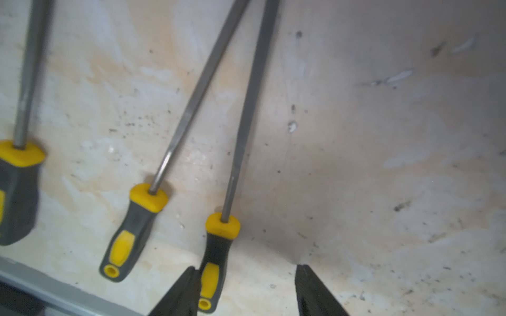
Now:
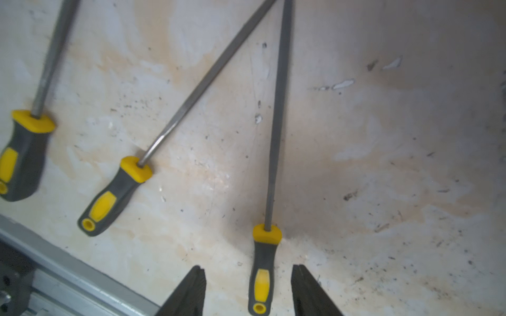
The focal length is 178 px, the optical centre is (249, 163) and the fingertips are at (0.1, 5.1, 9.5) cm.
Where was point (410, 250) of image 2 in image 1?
[468, 259]
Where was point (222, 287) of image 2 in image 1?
[254, 310]
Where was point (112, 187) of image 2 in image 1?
[128, 225]
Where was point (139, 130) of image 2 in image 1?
[147, 151]
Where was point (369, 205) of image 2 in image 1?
[424, 214]
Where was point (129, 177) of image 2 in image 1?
[143, 209]
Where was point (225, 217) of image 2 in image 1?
[254, 239]
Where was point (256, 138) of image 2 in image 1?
[289, 149]
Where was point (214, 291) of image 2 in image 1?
[244, 314]
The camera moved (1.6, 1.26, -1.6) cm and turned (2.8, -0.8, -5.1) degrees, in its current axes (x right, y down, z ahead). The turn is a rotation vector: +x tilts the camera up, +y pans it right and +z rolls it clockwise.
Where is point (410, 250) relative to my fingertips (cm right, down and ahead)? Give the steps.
Match in image 1: (468, 259)
Lens distortion: small
Without the rotation = (468, 259) rotated by (-2.8, 0.8, 5.1) degrees = (471, 293)
Parallax in x = 471 - 410 = 61 px
Pixels from centre = 471 - 249 = 222 px
Depth = (focal length * move right - pixels from centre * move ahead) / parallax = (178 * 1.6 - 222 * (-1.6)) / 61 = (284.8 - (-355.2)) / 61 = 640 / 61 = 10.5 cm
Right of the camera ≈ 9.5 cm
Down from the camera ≈ 4.8 cm
From the fingertips = (right, down, depth) - fingertips = (9.5, 4.8, 10.5) - (0.1, 5.1, 9.5) = (9.4, -0.3, 1.0) cm
Between the fingers? no
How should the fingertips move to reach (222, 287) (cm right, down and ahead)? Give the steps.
Match in image 1: (254, 310)
Lens distortion: small
Without the rotation = (254, 310) rotated by (-2.8, 0.8, 5.1) degrees = (243, 325)
Parallax in y = 325 - 287 = 38 px
Pixels from centre = 325 - 163 = 162 px
Depth = (focal length * move down - pixels from centre * move ahead) / parallax = (178 * 1.26 - 162 * (-1.6)) / 38 = (224.28 - (-259.2)) / 38 = 483.48 / 38 = 12.7 cm
Right of the camera ≈ -1.9 cm
Down from the camera ≈ 8.2 cm
From the fingertips = (right, down, depth) - fingertips = (-1.9, 8.2, 12.7) - (0.1, 5.1, 9.5) = (-2.0, 3.1, 3.2) cm
Between the fingers? no
